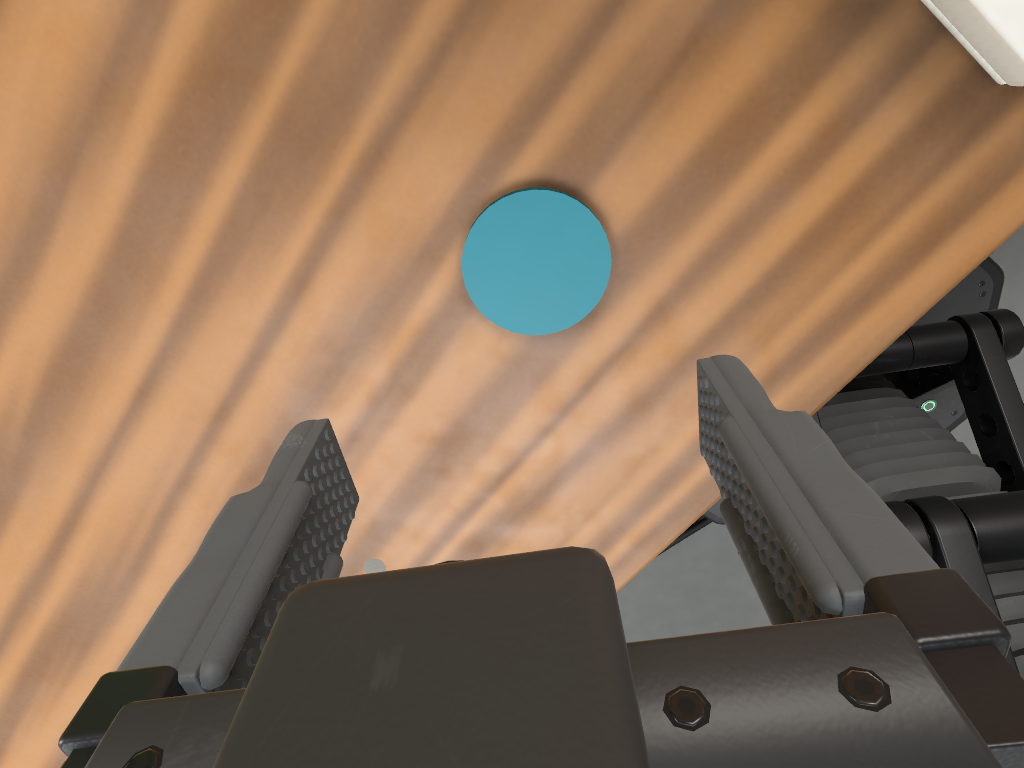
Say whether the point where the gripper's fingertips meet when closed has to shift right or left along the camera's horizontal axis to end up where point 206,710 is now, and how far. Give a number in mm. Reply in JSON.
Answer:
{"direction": "left", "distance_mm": 38}

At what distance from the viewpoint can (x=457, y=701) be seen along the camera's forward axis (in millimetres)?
43

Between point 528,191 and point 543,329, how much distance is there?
0.057m

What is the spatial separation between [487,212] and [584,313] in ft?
0.189

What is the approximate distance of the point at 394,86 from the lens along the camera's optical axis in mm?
211

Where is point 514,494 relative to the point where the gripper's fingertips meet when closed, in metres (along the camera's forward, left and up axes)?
(0.142, 0.000, -0.043)

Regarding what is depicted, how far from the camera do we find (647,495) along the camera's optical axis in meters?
0.300

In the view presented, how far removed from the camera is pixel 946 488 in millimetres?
549

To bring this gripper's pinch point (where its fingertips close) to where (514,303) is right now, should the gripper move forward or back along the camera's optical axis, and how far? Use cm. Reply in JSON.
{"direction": "forward", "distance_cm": 8.7}

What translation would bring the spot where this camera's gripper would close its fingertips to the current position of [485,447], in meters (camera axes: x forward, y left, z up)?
(0.128, 0.014, -0.018)

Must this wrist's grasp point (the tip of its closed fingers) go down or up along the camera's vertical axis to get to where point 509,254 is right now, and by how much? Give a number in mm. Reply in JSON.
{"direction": "up", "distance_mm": 65}

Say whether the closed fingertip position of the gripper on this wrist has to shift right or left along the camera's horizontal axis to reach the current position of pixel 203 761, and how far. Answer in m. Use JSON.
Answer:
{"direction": "left", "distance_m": 0.036}

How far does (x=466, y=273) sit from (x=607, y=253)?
0.187 feet

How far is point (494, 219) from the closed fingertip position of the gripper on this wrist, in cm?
10.4

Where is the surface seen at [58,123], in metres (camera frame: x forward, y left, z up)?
(0.216, 0.166, 0.095)

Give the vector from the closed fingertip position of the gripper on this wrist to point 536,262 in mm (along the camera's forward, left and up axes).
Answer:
(79, -8, 62)

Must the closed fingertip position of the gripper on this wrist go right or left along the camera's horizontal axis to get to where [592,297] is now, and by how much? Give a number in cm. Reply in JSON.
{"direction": "right", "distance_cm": 3.2}

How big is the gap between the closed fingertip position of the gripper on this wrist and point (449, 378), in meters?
0.115

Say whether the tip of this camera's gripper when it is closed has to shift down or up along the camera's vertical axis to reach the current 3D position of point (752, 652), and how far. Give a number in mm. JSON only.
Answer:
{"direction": "down", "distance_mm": 17}

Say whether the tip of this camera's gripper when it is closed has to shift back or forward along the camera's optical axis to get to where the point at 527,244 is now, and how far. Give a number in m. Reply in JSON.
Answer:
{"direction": "forward", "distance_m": 0.075}
